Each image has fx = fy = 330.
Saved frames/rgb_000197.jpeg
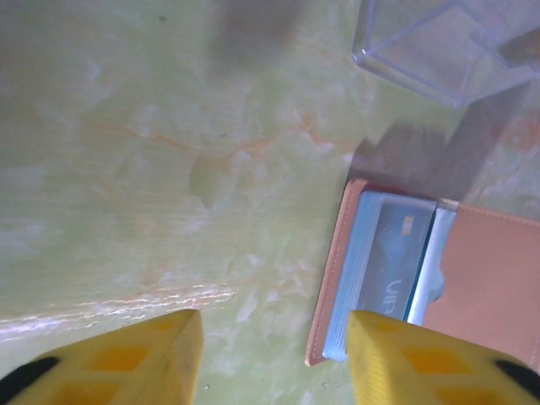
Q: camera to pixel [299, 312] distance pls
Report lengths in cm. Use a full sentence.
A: From the viewpoint of this photo, pixel [299, 312] is 17.6 cm away.
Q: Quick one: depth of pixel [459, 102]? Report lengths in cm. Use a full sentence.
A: The z-distance from the camera to pixel [459, 102] is 22.4 cm.
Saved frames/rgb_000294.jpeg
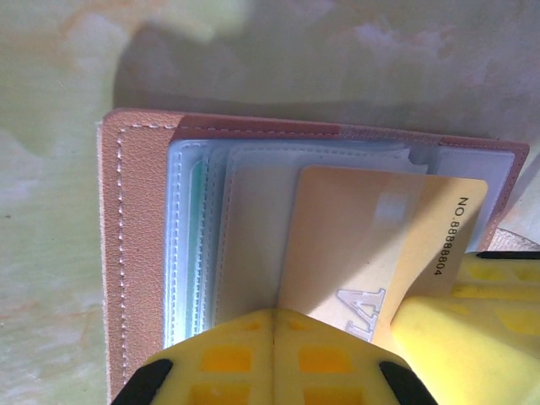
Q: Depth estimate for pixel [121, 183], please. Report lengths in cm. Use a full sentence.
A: From the viewpoint of this photo, pixel [121, 183] is 6.8 cm away.
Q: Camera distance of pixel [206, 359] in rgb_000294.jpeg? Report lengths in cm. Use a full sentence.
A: The photo places pixel [206, 359] in rgb_000294.jpeg at a depth of 6.5 cm.
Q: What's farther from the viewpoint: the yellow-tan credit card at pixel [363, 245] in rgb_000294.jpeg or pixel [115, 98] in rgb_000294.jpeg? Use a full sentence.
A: Measured from the camera, the farther of the yellow-tan credit card at pixel [363, 245] in rgb_000294.jpeg and pixel [115, 98] in rgb_000294.jpeg is the yellow-tan credit card at pixel [363, 245] in rgb_000294.jpeg.
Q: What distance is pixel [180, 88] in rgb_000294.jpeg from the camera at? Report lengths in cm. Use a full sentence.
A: Along the camera's viewing axis, pixel [180, 88] in rgb_000294.jpeg is 7.0 cm out.
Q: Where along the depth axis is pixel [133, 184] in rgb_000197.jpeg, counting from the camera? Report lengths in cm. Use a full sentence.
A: Looking through the camera, pixel [133, 184] in rgb_000197.jpeg is about 11.4 cm away.
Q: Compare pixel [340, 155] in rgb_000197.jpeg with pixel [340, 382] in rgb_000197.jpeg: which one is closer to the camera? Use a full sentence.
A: Looking at pixel [340, 155] in rgb_000197.jpeg and pixel [340, 382] in rgb_000197.jpeg, what sits nearer the lens is pixel [340, 155] in rgb_000197.jpeg.
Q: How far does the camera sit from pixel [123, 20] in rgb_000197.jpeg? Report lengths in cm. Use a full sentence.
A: Seen from the camera, pixel [123, 20] in rgb_000197.jpeg lies at a depth of 10.2 cm.
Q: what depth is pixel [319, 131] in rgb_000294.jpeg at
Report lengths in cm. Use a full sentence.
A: Pixel [319, 131] in rgb_000294.jpeg has a depth from the camera of 8.7 cm.
